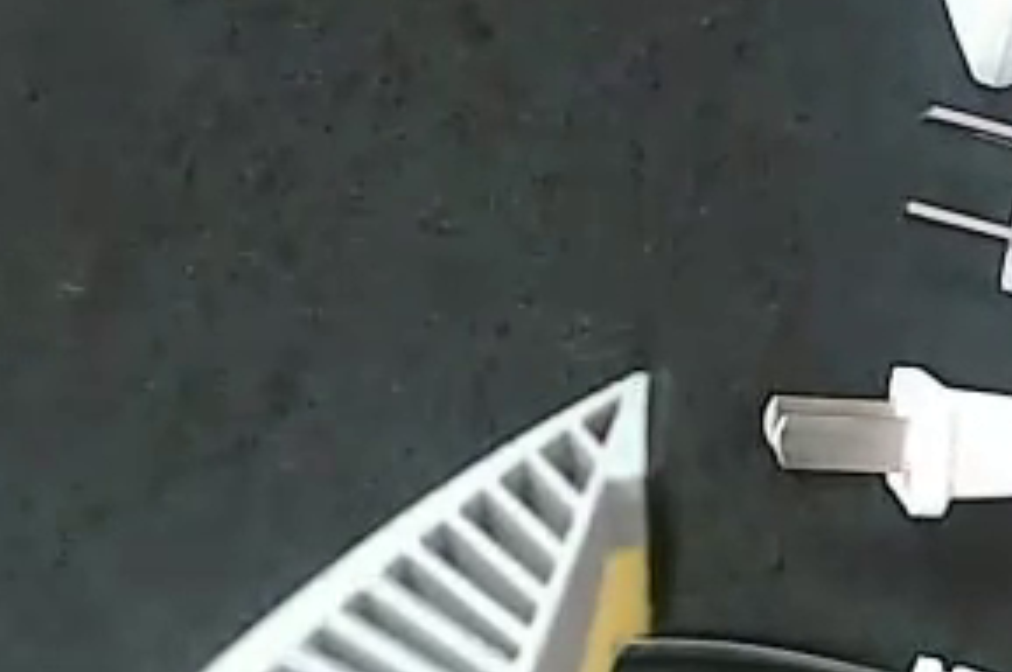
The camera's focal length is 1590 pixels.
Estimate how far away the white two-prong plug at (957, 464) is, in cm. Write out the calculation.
True size: about 1.3 cm
Edge pixels: (950, 507), (970, 390)
Apparent size = sqrt((970 - 950)^2 + (507 - 390)^2) = 119 px
Distance from the camera = focal length * true size / apparent size = 1590 * 1.3 / 119 = 17.4 cm
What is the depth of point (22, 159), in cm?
21.0
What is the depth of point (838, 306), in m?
0.201
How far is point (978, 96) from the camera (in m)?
0.210
